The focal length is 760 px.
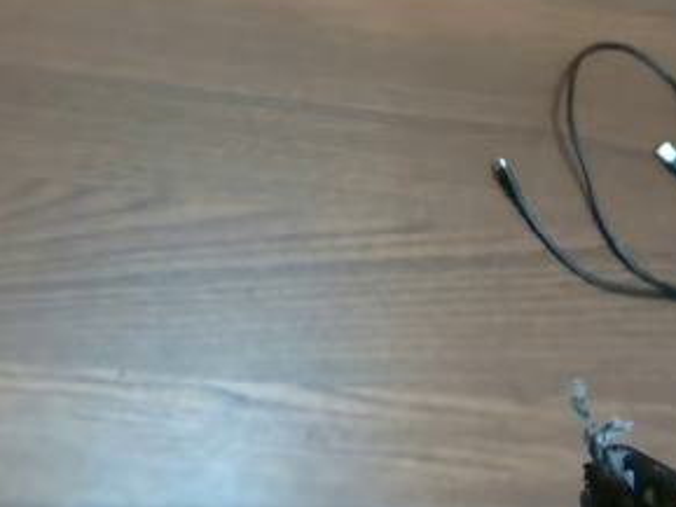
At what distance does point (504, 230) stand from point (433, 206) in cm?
5.6

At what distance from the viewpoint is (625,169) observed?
2.131 ft

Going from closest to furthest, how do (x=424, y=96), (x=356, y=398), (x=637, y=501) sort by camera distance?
(x=637, y=501) < (x=356, y=398) < (x=424, y=96)

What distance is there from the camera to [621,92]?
68.8 cm

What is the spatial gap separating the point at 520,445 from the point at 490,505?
46mm

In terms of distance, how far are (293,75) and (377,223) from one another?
0.430 ft

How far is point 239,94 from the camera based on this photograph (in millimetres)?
546

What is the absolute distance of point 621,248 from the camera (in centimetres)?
61.1

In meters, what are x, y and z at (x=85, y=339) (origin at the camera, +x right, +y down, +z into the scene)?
(-0.149, 0.051, 0.435)

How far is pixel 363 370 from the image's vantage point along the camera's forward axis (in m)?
0.493

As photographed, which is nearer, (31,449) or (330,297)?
(31,449)

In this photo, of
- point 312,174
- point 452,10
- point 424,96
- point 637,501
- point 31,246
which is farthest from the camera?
point 452,10

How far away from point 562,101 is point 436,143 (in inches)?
5.36

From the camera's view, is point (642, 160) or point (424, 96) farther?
point (642, 160)

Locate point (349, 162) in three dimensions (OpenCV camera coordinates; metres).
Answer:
(0.007, -0.067, 0.556)

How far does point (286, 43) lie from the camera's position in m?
0.582

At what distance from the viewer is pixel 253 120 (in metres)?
0.541

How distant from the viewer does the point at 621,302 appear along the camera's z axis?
59.0cm

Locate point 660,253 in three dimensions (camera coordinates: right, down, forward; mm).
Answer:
(244, -1, 624)

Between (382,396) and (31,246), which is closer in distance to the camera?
(31,246)

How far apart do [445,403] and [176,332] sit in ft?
0.583

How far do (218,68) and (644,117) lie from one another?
371 millimetres

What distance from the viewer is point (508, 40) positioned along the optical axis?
2.190 ft
